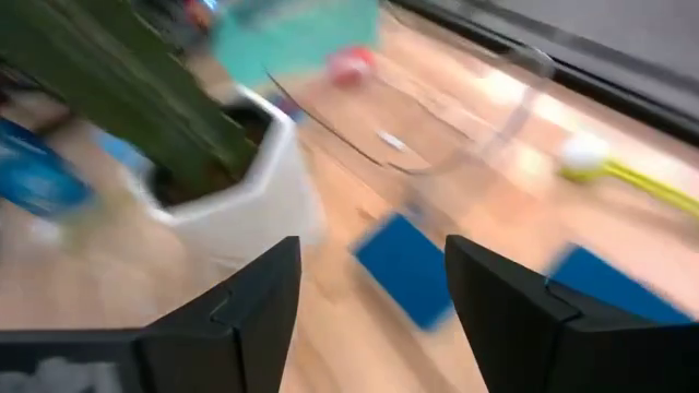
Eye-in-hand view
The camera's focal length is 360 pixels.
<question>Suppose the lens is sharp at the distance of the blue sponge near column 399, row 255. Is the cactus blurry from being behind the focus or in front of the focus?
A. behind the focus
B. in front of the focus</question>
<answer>B</answer>
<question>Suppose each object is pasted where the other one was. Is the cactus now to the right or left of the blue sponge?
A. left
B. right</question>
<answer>B</answer>
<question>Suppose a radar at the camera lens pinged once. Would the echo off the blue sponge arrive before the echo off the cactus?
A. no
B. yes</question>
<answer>A</answer>
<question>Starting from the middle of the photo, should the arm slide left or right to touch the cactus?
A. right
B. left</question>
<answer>B</answer>
